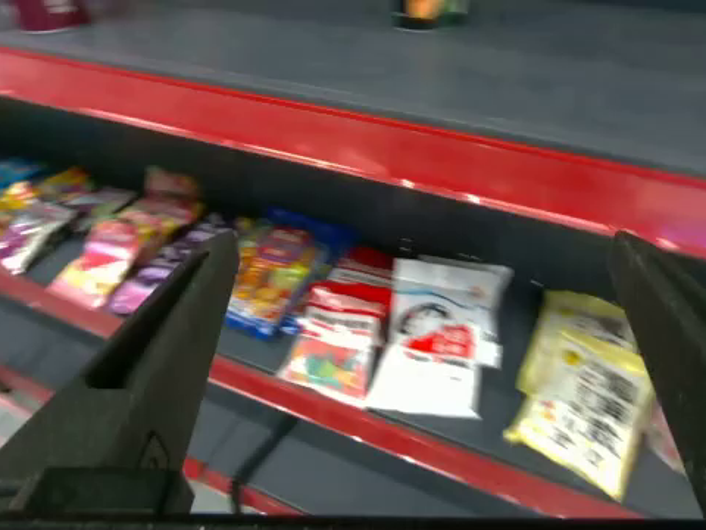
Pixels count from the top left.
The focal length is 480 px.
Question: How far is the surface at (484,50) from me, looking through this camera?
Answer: ~39.8 cm

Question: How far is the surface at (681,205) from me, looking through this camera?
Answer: ~25.4 cm

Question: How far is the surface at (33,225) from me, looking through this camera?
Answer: ~90.6 cm

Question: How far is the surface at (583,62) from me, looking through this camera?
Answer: ~37.3 cm

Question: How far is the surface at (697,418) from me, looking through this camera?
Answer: ~8.5 cm

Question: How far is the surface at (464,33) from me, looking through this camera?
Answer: ~43.3 cm

